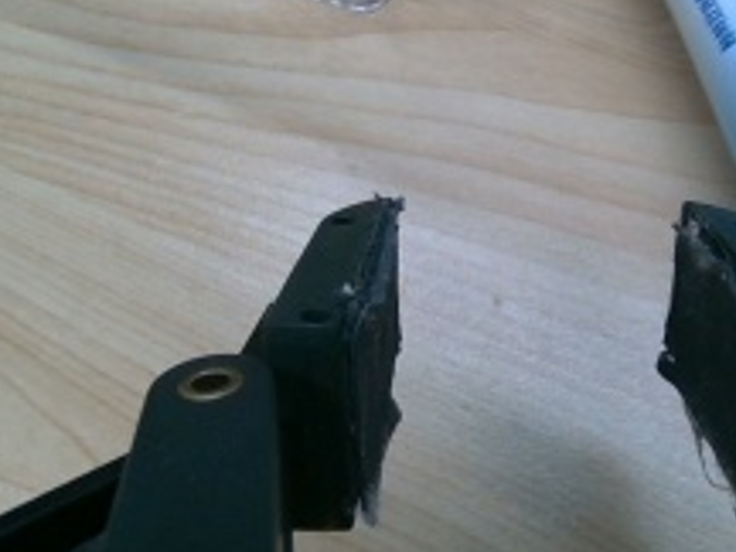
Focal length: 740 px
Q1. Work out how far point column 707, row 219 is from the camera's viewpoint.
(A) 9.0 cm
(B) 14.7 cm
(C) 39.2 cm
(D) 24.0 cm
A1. (A) 9.0 cm

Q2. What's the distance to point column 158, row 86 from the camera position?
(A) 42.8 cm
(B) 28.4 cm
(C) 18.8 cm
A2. (C) 18.8 cm

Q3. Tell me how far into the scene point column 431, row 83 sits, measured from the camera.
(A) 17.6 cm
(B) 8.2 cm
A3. (A) 17.6 cm

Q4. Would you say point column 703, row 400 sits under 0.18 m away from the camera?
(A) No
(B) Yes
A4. (B) Yes

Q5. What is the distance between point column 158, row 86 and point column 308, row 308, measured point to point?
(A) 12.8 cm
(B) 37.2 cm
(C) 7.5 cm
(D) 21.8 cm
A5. (A) 12.8 cm

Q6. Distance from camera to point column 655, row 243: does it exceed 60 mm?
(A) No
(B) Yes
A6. (B) Yes

